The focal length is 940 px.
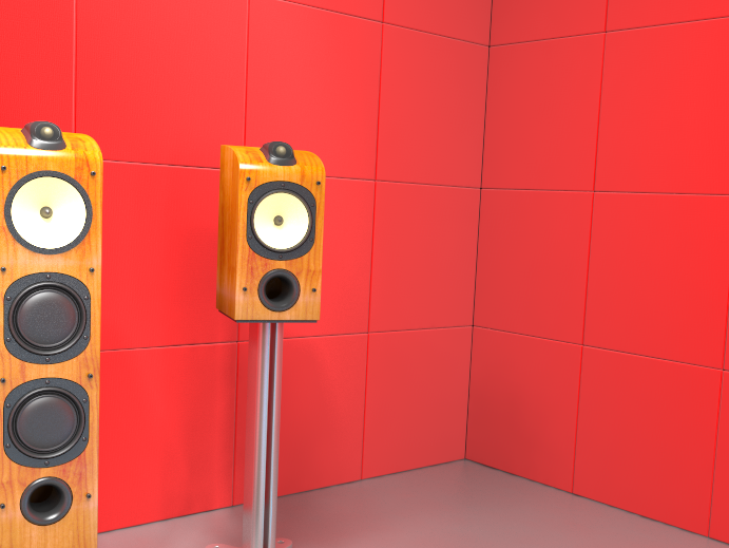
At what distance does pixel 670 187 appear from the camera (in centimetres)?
278

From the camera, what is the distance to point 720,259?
2.65m

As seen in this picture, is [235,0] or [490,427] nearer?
[235,0]

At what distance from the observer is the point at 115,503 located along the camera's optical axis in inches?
101

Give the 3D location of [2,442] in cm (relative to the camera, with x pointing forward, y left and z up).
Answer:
(184, 70, -33)

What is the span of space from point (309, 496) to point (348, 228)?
857mm

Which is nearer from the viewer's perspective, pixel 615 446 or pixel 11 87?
pixel 11 87

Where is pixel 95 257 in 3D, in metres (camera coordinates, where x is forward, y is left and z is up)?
(1.90, 0.54, 0.03)

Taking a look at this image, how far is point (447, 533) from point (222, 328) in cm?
88

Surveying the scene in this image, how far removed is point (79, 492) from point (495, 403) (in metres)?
1.75

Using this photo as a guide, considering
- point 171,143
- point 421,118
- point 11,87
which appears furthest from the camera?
point 421,118

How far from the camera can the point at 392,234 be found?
10.2 feet

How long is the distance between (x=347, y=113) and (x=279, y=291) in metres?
0.79

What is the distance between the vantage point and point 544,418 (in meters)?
3.15

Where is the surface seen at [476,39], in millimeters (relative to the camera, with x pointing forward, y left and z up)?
(3291, -392, 818)

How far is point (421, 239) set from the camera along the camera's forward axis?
3.21 meters

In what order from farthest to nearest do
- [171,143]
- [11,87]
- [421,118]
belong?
[421,118] → [171,143] → [11,87]

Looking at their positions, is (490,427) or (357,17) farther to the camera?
(490,427)

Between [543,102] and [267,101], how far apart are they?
966 millimetres

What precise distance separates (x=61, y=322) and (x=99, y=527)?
0.90m

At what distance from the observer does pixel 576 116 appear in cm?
304

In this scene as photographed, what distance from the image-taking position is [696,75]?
2709mm

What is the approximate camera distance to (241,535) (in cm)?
257
